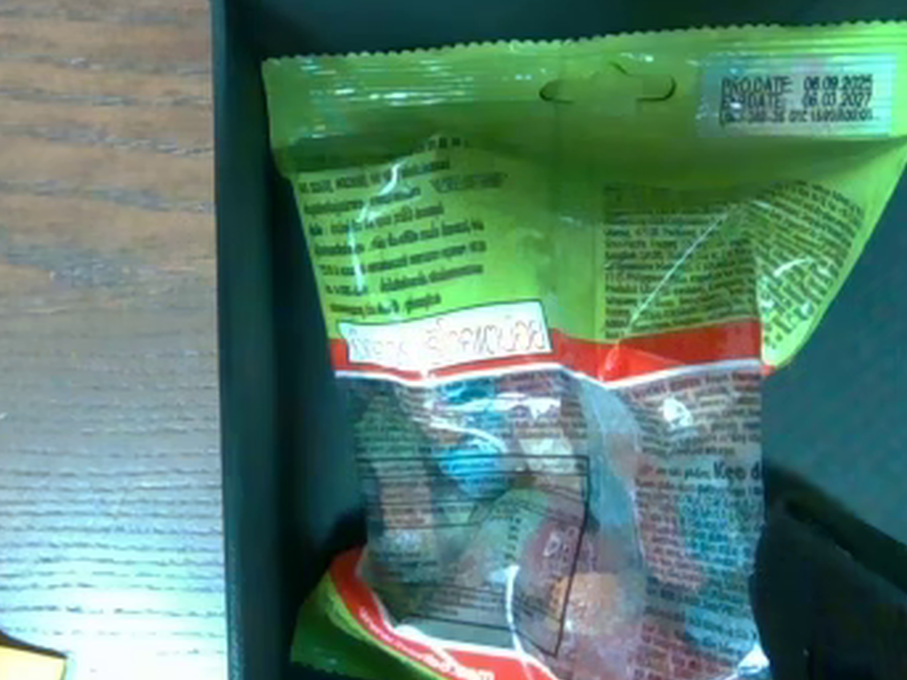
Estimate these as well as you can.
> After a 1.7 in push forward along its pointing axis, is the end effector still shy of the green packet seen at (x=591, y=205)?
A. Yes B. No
A.
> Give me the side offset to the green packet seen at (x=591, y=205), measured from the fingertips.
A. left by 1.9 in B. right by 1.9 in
B.
